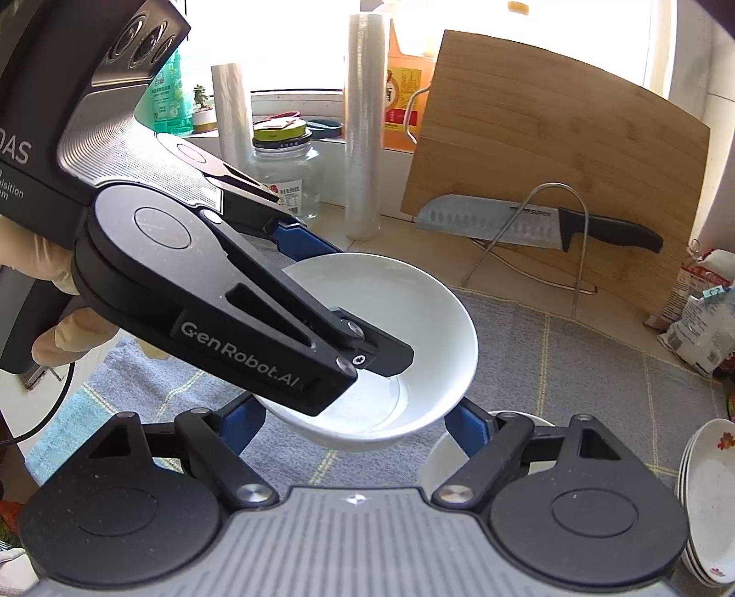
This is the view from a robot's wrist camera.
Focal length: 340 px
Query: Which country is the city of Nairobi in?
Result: Kenya
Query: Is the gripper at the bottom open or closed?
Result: The gripper at the bottom is open, with its two jaws spread apart.
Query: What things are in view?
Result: There are white bowls, a stack of plates, a knife, a wooden cutting board, a glass jar, plastic rolls, bottles, a small plant, a cloth and grippers.
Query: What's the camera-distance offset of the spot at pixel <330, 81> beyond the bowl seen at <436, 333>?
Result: about 14.8 in
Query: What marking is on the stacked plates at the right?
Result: Small red flowers
